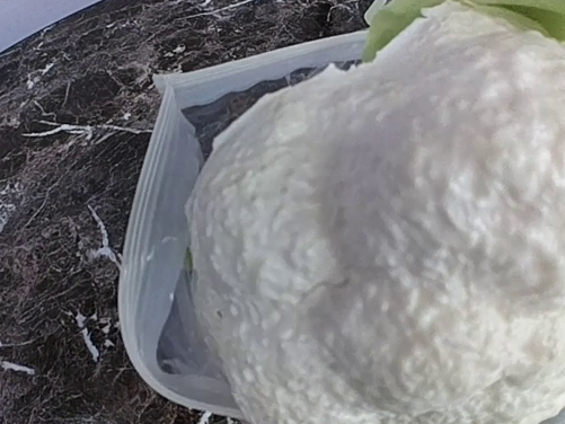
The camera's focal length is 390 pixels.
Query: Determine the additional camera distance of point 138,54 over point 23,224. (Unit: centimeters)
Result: 10.5
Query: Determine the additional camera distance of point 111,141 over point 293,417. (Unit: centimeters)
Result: 26.2
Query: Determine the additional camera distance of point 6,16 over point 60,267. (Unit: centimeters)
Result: 9.5
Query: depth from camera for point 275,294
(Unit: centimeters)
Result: 7.1
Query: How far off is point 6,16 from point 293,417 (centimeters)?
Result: 55.1
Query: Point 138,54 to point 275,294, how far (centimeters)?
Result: 40.4
